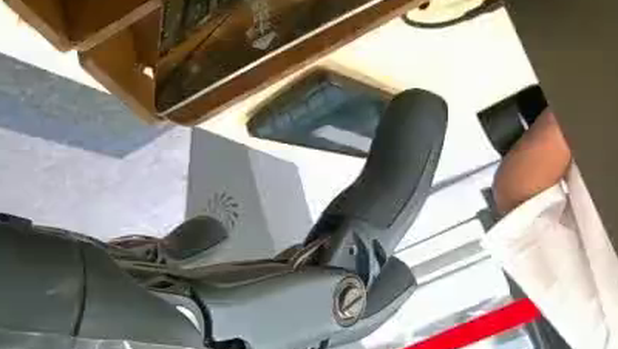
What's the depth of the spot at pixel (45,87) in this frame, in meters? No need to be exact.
1.6 m

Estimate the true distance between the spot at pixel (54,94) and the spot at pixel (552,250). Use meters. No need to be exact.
1.2 m

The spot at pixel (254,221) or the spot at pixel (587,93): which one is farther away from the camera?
the spot at pixel (254,221)

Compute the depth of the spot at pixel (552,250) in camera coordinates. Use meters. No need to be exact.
0.9 m

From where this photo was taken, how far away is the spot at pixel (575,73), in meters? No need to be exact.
0.3 m

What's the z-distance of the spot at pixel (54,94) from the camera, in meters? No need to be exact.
1.6 m

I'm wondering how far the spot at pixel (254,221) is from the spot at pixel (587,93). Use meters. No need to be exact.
1.1 m

